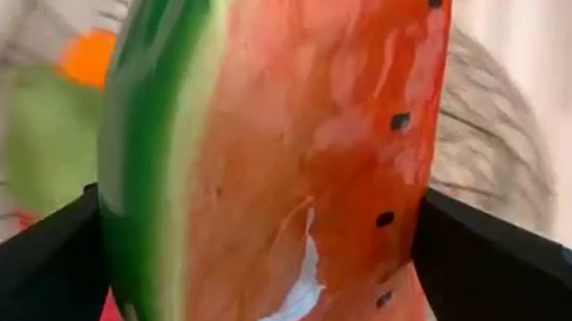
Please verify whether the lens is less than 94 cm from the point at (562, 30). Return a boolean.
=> true
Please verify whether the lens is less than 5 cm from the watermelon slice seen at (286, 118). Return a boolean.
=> false
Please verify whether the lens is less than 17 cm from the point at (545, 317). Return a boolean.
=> true
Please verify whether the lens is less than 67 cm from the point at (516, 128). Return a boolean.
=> true
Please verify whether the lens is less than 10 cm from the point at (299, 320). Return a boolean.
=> true
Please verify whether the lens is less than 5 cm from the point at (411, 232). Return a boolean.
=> false
